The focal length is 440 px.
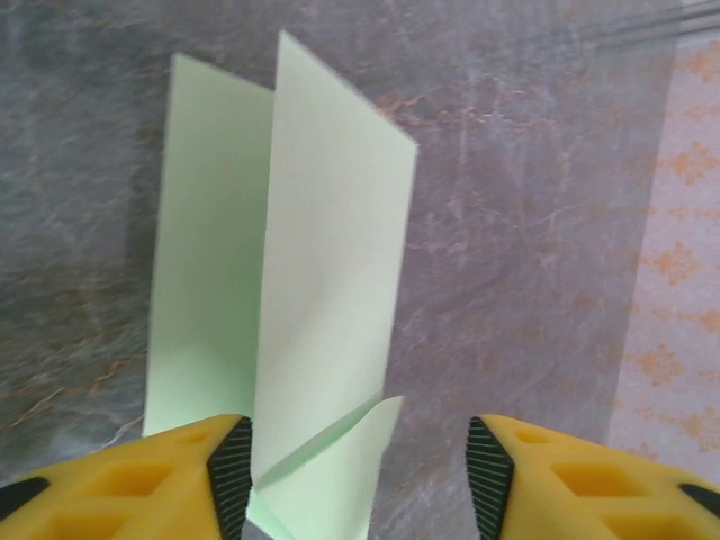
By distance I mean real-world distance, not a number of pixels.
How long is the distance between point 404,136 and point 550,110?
0.159 metres

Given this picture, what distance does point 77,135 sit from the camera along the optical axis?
91 mm

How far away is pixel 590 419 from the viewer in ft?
1.580

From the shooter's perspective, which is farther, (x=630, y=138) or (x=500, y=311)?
(x=630, y=138)

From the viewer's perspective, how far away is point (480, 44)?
0.671ft

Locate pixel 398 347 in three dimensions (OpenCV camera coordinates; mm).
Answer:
(19, 32, 188)

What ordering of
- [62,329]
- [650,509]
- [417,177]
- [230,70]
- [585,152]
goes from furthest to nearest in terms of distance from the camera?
[585,152]
[417,177]
[230,70]
[62,329]
[650,509]

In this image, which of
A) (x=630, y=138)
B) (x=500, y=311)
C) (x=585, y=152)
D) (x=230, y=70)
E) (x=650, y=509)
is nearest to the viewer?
(x=650, y=509)

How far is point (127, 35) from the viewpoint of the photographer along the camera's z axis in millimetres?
95

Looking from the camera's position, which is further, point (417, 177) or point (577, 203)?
point (577, 203)

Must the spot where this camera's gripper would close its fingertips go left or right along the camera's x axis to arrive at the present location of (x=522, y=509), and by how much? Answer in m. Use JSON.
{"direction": "right", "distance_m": 0.024}

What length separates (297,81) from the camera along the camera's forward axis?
0.128m

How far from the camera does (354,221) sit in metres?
0.152

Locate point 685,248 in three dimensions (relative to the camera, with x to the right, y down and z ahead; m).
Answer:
(0.457, -0.032, 0.605)

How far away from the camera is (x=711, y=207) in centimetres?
59.2

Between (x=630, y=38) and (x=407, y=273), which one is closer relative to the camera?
(x=407, y=273)

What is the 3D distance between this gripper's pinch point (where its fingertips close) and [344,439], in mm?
76

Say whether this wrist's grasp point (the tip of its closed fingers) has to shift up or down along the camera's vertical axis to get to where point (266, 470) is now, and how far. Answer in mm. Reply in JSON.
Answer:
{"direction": "down", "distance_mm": 27}

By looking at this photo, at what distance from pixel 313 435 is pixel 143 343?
0.226 feet

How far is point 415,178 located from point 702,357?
61.2cm

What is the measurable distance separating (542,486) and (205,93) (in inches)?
4.30

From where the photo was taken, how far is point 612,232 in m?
0.443

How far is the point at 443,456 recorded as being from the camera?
0.766 feet

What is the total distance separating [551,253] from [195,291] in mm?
272

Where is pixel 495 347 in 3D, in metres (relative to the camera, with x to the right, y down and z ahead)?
(0.084, 0.045, 0.264)

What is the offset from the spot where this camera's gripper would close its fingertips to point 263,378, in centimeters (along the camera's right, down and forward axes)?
(-2.8, -0.3, 3.6)
